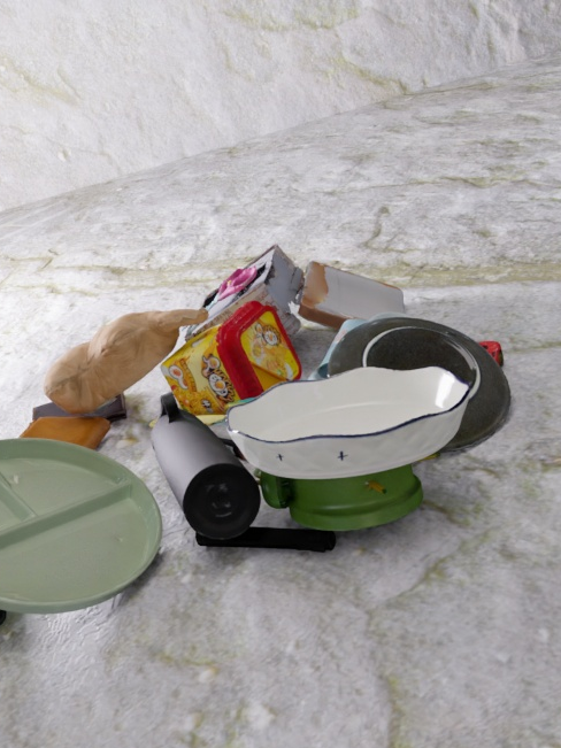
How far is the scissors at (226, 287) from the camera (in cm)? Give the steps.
Edge pixels: (182, 334), (260, 266)
Actual size parallel to the image plane: about 12.6 cm
Apparent size = sqrt((260 - 182)^2 + (334 - 266)^2) = 103 px
Focal length: about 1050 px
Distance from the camera = focal length * actual size / apparent size = 1050 * 12.6 / 103 = 128.4 cm
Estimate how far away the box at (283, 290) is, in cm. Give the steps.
Edge pixels: (203, 303), (403, 292)
Actual size parallel to the image plane: about 25.0 cm
Apparent size = sqrt((403 - 203)^2 + (303 - 292)^2) = 200 px
Distance from the camera = focal length * actual size / apparent size = 1050 * 25.0 / 200 = 131.2 cm
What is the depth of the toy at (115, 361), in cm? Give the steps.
Edge pixels: (60, 407), (200, 308)
Actual size parallel to the image plane: about 20.3 cm
Apparent size = sqrt((200 - 60)^2 + (407 - 308)^2) = 171 px
Distance from the camera = focal length * actual size / apparent size = 1050 * 20.3 / 171 = 124.6 cm
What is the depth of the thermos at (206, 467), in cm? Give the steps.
Edge pixels: (160, 400), (250, 527)
Actual size parallel to the image plane: about 14.7 cm
Apparent size = sqrt((250 - 160)^2 + (527 - 400)^2) = 156 px
Distance from the camera = focal length * actual size / apparent size = 1050 * 14.7 / 156 = 98.9 cm
